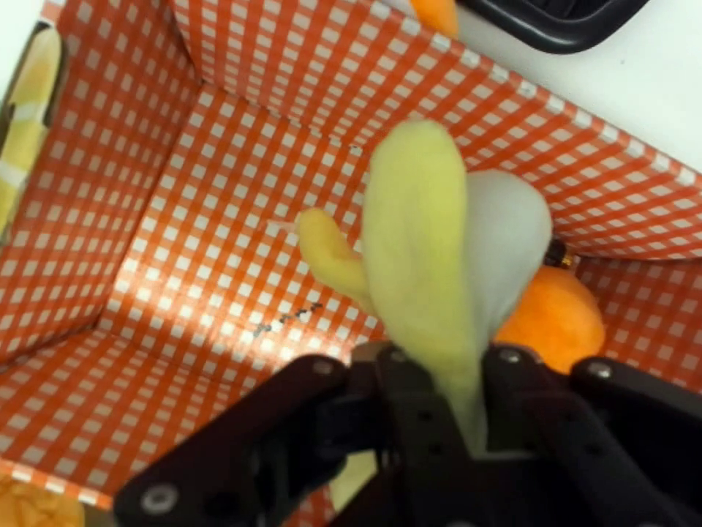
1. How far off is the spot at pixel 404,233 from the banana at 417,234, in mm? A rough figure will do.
3
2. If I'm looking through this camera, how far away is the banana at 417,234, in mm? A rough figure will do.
123
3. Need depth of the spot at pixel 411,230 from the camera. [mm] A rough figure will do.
123
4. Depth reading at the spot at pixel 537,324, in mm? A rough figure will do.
228
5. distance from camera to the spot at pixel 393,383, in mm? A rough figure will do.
116
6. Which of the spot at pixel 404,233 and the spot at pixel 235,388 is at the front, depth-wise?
spot at pixel 404,233
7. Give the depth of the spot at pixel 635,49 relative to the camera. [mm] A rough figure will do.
284
